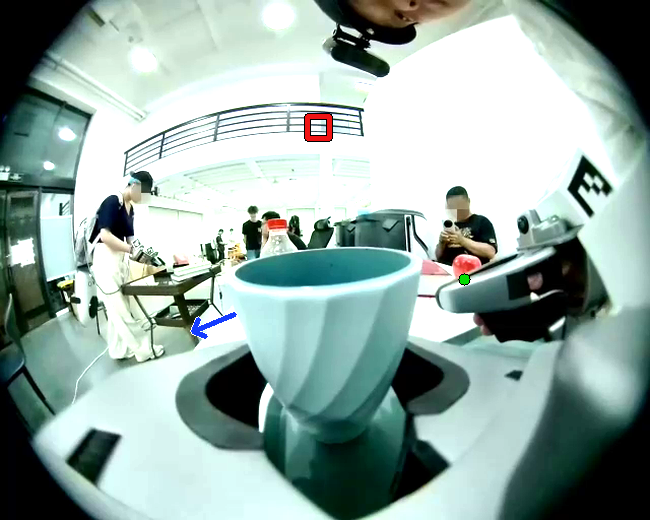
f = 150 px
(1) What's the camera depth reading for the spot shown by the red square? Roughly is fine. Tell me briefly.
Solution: 2.5 metres, roughly.
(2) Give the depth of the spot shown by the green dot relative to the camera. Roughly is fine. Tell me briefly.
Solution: Looks like 0.1 metres.
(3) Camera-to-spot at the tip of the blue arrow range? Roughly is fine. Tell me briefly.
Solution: I'd say 0.8 metres.
